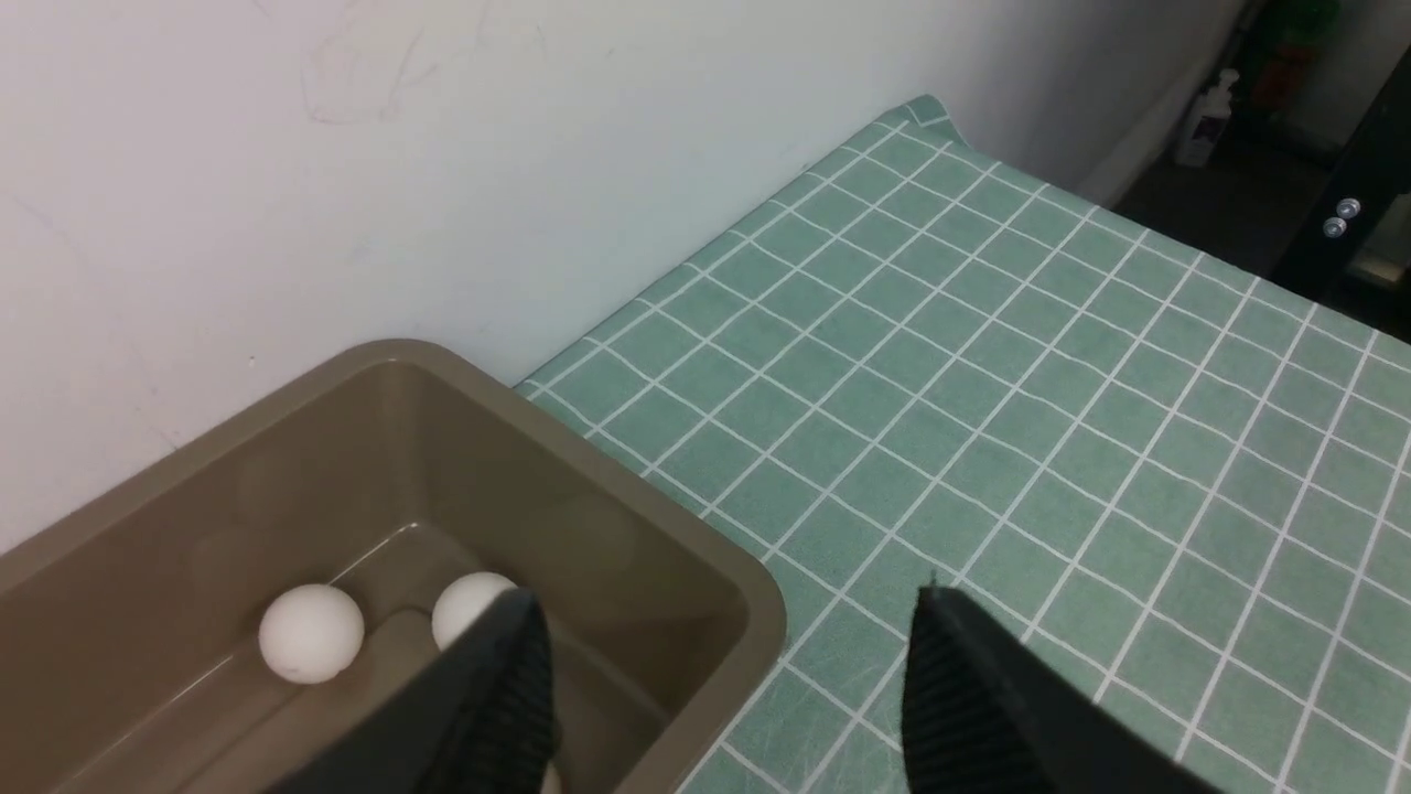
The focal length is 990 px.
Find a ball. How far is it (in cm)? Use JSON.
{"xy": [311, 624], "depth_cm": 40.3}
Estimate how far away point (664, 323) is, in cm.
61.7
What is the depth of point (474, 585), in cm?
41.5
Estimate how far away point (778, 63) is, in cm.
58.9
